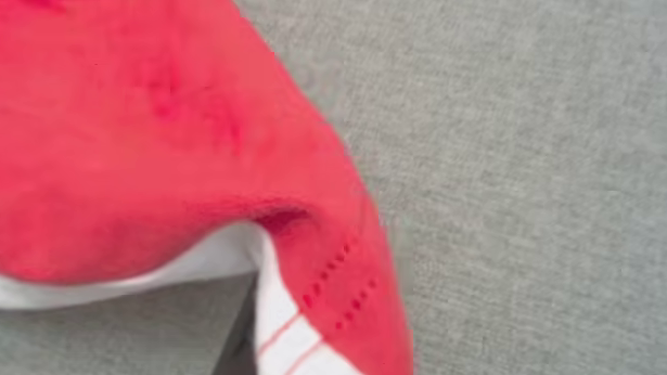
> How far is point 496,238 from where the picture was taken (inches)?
approx. 5.7 inches
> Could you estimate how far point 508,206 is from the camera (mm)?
approx. 147 millimetres
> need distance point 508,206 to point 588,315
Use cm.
approx. 3.3 centimetres
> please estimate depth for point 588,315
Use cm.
approx. 13.4 centimetres
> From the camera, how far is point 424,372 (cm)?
approx. 13.2 centimetres
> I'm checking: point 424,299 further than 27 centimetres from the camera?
no
